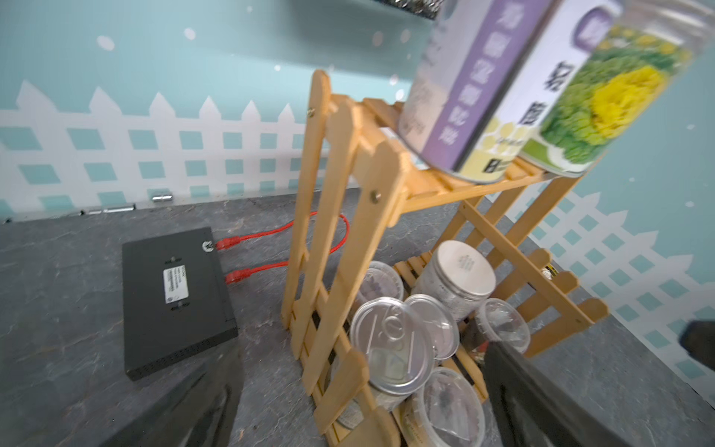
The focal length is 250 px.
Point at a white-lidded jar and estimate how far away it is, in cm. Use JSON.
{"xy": [458, 278], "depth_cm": 31.2}
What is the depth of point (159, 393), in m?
0.250
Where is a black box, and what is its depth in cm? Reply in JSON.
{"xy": [180, 320], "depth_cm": 27.7}
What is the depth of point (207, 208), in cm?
42.5
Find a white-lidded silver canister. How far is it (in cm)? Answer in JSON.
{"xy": [388, 332], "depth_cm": 21.9}
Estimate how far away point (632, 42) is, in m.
0.139
